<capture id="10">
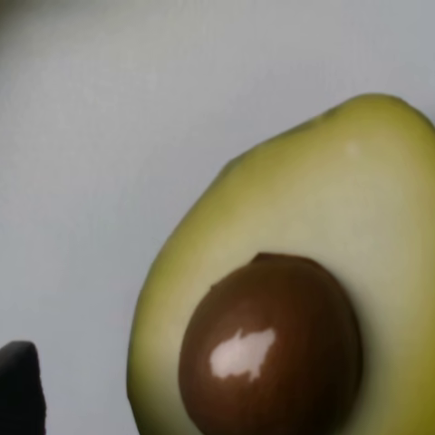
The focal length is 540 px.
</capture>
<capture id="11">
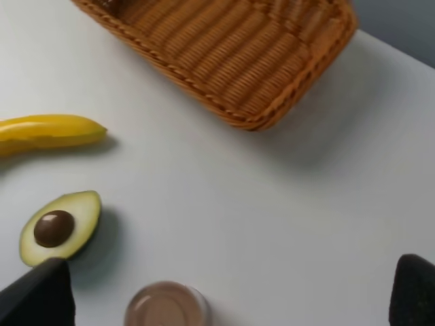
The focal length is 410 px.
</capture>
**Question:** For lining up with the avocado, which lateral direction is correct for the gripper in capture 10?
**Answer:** Right

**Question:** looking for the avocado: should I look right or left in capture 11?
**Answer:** Left

